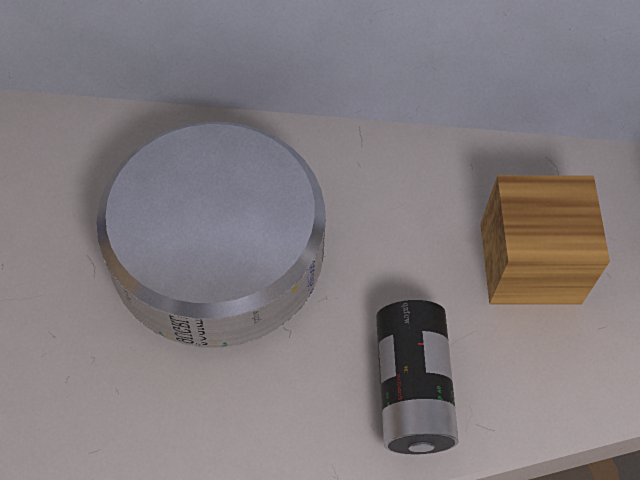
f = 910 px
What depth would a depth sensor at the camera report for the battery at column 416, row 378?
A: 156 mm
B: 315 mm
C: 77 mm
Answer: B: 315 mm
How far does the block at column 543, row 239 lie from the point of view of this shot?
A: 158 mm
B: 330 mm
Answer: B: 330 mm
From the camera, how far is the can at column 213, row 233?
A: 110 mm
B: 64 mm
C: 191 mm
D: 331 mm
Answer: D: 331 mm
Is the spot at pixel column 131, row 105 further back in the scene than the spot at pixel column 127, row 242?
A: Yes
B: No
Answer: A: Yes
